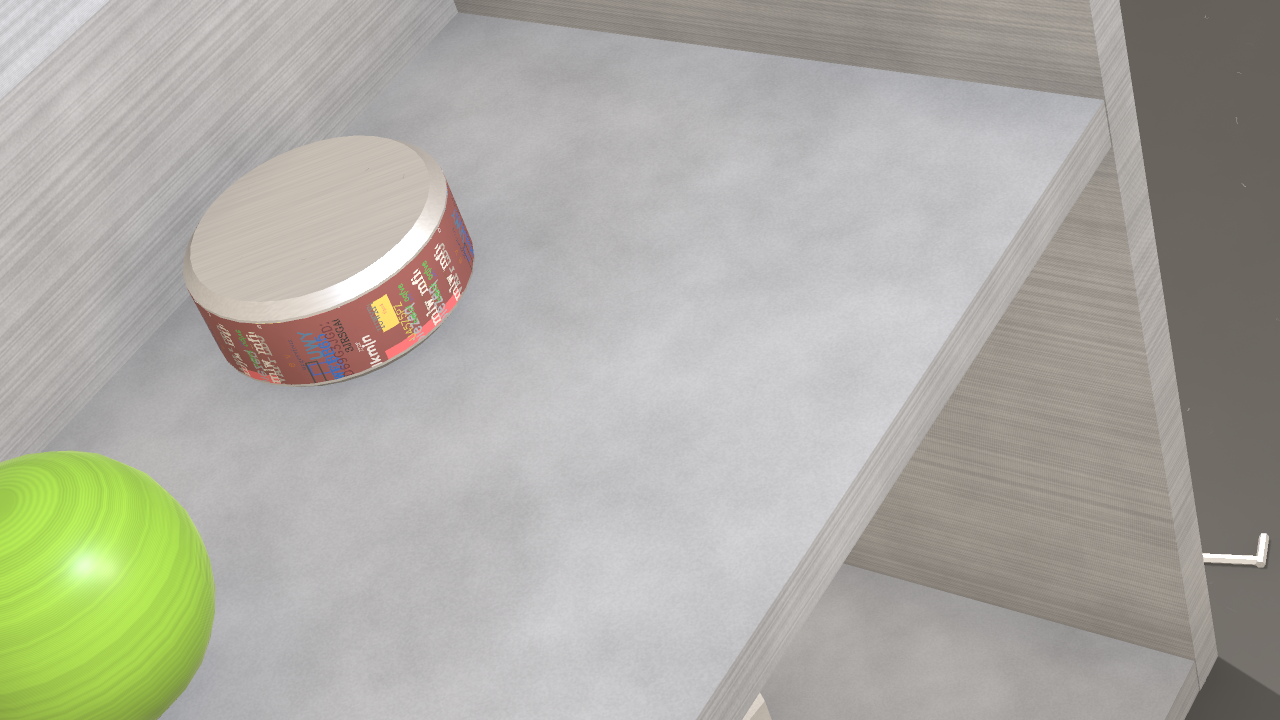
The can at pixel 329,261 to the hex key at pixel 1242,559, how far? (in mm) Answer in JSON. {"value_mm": 422}
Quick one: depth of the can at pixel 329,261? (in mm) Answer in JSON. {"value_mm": 648}
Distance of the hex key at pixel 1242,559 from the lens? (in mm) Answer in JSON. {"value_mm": 884}
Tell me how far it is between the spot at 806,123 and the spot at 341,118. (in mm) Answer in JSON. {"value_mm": 169}
